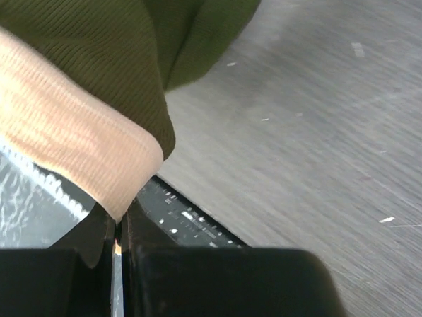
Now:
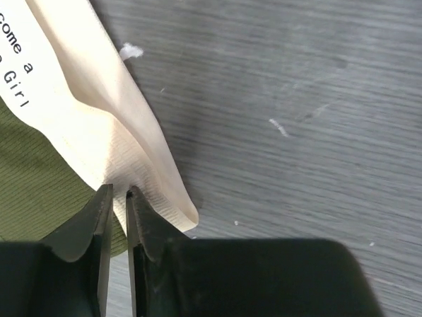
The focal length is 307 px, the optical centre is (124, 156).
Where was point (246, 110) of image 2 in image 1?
[340, 32]
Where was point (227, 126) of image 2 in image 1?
[322, 40]
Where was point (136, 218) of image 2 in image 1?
on the gripper
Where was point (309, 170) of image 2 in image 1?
[363, 85]
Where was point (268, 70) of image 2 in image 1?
[366, 8]
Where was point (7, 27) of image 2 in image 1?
out of view
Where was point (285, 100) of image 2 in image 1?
[368, 31]
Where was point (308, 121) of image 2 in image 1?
[376, 49]
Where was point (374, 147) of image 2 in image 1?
[411, 78]
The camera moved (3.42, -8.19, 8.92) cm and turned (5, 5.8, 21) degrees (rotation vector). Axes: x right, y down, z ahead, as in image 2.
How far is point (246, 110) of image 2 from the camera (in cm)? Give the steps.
Same point in image 1: (340, 32)
Lens distortion: small
Corrected for the turn = (340, 32) rotated by (-5, -5.8, -21) degrees = (243, 11)
Disparity in y = 11 - 110 = -99 px
Pixels from centre = 11 - 156 = -145 px
Depth = (focal length × move down - pixels from centre × move ahead) / disparity = (307 × (-8.19) - (-145) × 8.92) / (-99) = (-2514.33 - (-1293.4)) / (-99) = -1220.93 / (-99) = 12.3 cm
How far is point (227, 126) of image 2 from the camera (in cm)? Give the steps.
Same point in image 1: (322, 40)
Lens distortion: small
Corrected for the turn = (322, 40) rotated by (-5, -5.8, -21) degrees = (231, 22)
Disparity in y = 22 - 126 = -104 px
Pixels from centre = 22 - 156 = -134 px
Depth = (focal length × move down - pixels from centre × move ahead) / disparity = (307 × (-8.19) - (-134) × 8.92) / (-104) = (-2514.33 - (-1195.28)) / (-104) = -1319.05 / (-104) = 12.7 cm
